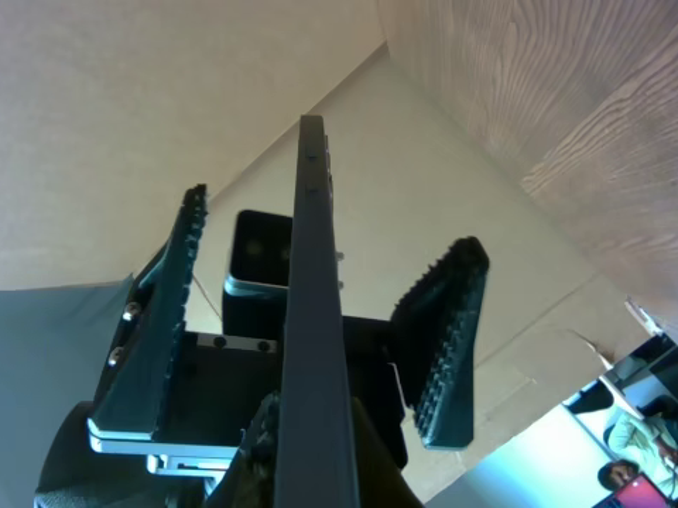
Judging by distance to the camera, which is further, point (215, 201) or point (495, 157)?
point (215, 201)

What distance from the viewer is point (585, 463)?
2.668 metres

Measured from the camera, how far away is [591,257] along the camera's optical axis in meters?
0.836

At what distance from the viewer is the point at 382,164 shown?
3.243 feet

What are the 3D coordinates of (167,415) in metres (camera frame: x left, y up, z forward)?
(0.059, -0.056, 0.156)

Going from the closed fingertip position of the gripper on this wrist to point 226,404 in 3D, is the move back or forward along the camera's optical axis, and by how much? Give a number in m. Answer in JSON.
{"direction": "forward", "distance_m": 0.072}

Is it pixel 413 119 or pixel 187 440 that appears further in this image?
pixel 413 119

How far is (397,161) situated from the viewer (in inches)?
38.68

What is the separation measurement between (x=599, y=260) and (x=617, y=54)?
1.736ft

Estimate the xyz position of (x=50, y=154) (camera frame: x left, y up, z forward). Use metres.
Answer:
(0.372, 0.129, 0.577)

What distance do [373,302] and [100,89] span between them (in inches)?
25.71

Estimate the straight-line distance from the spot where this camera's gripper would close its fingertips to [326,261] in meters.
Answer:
0.033

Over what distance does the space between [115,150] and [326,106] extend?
496 millimetres

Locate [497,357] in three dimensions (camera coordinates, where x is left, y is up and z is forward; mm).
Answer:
(-323, -211, 940)

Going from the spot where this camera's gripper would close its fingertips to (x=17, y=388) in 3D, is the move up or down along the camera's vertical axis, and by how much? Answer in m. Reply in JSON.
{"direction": "down", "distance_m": 0.545}

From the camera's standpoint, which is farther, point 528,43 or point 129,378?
point 528,43

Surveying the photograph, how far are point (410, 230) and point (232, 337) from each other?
80.3 cm

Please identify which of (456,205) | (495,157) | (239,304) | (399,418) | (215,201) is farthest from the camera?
(215,201)

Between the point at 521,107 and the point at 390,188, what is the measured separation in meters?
0.412

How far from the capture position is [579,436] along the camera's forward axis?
266.7 cm

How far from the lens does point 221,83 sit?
2.263 ft

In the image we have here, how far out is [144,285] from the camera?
170 mm

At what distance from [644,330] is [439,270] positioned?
35.74 inches

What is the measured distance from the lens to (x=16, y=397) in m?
1.883

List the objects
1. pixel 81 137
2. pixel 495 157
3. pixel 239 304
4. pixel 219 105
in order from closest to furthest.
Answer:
pixel 239 304 → pixel 81 137 → pixel 219 105 → pixel 495 157

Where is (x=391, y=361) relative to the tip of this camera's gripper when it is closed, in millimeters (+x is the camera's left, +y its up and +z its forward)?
(-27, -16, 119)

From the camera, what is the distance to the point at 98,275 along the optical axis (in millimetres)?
981
